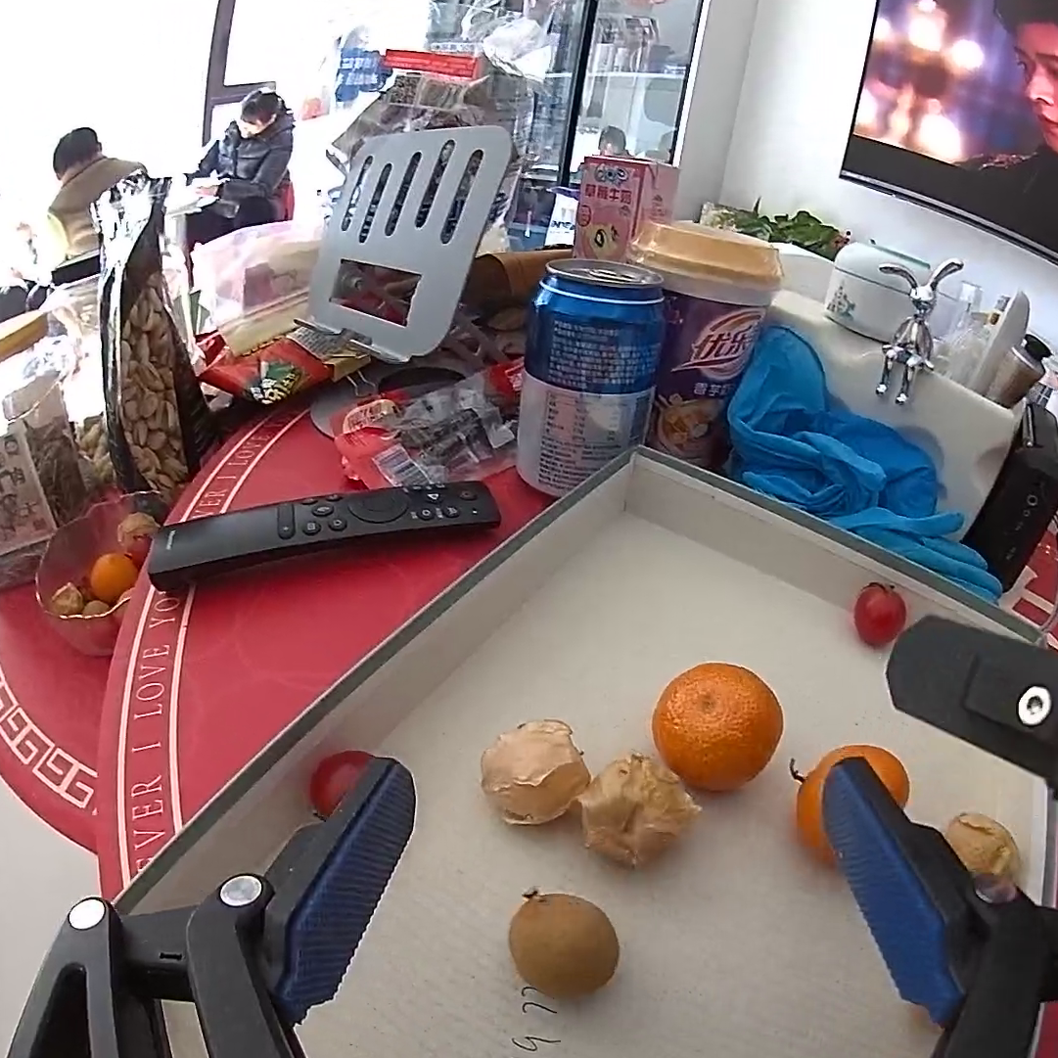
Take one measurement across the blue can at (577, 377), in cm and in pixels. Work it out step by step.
True span ≈ 5.7 cm
Edge pixels: (525, 373), (654, 384)
Span in the image = sqrt((654 - 525)^2 + (384 - 373)^2) = 129 px
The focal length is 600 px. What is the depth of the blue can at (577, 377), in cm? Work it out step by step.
Distance = focal length * true span / span in the image = 600 * 5.7 / 129 = 26.5 cm
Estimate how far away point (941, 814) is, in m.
0.179
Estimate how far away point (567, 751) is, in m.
0.154
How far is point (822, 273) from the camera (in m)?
0.305
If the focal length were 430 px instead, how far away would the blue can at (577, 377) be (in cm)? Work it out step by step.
Distance = focal length * true span / span in the image = 430 * 5.7 / 129 = 19.0 cm
